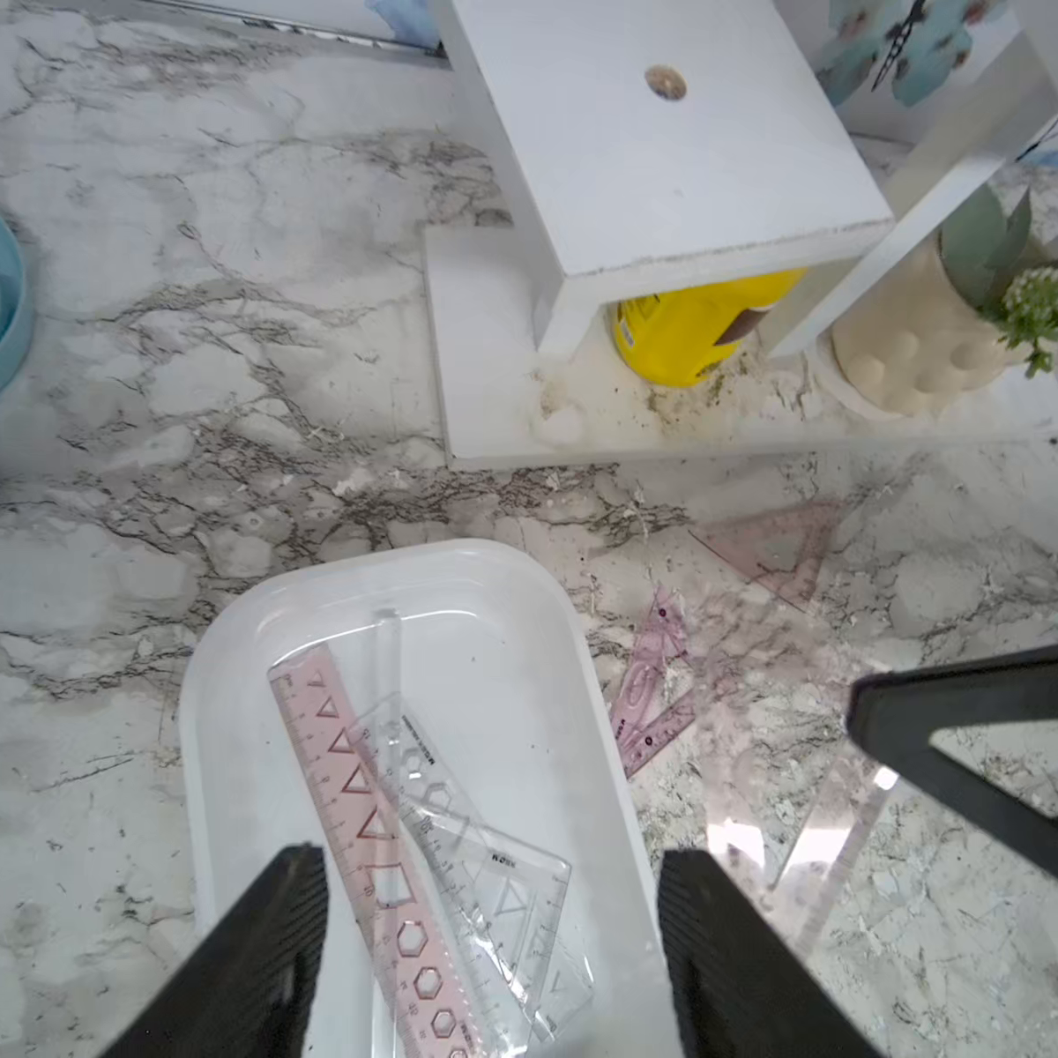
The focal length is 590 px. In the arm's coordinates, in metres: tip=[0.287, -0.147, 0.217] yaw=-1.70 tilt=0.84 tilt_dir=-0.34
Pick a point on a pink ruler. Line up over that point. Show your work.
Pink ruler: pixel (398, 920)
Where the gripper would land: (393, 807)
Offset right in the picture ~ 0.004 m
Offset up in the picture ~ -0.045 m
Picture right, in the arm's axes = (cos(yaw), sin(yaw)) = (cos(-1.70), sin(-1.70)) = (-0.129, -0.992)
Picture up, in the arm's axes = (-sin(yaw), cos(yaw)) = (0.992, -0.129)
Move = offset right * picture right + offset up * picture up = 0.004 * (-0.129, -0.992) + (-0.045) * (0.992, -0.129) = (-0.045, 0.002) m
Target = tip + move = (0.287, -0.147) + (-0.045, 0.002) = (0.242, -0.145) m
Length of the move = sqrt((-0.045)**2 + 0.002**2) = 0.045 m
Lined up to begin with (within 0.02 m)? 0.045 >= 0.02, so no
